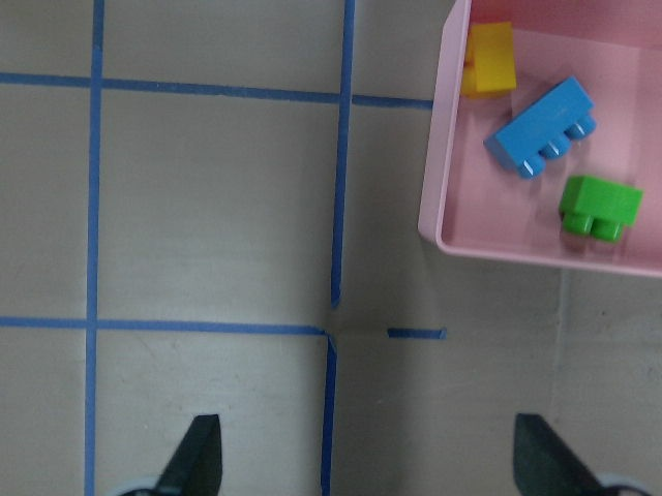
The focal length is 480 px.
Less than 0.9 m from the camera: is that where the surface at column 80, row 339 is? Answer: yes
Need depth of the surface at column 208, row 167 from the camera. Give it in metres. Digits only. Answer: 0.472
